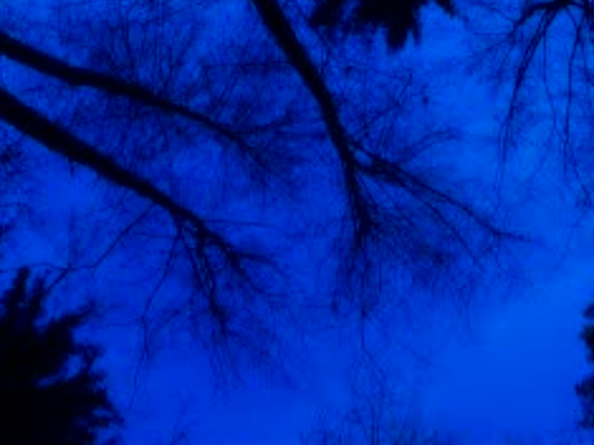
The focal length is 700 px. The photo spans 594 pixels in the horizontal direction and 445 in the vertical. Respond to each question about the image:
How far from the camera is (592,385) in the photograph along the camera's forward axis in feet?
29.1

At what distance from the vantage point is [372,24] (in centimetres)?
876

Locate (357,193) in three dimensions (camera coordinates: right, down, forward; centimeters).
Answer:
(67, -30, 753)

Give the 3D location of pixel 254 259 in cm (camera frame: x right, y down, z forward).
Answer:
(-44, 40, 749)

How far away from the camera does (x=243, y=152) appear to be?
24.2 ft

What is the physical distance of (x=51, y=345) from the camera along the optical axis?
7.70 m

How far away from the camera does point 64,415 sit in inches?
307

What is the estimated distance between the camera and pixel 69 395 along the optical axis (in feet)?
25.6

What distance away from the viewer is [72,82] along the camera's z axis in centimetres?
604

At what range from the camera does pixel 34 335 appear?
7.67 m

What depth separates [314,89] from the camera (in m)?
6.83

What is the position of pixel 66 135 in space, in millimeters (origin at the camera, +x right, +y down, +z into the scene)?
(-1797, -676, 5651)
